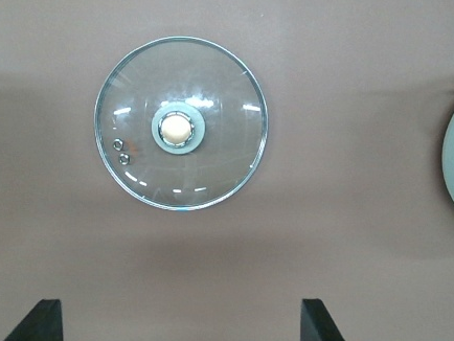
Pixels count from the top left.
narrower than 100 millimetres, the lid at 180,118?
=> No.
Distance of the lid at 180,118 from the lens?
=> 20.0 inches.
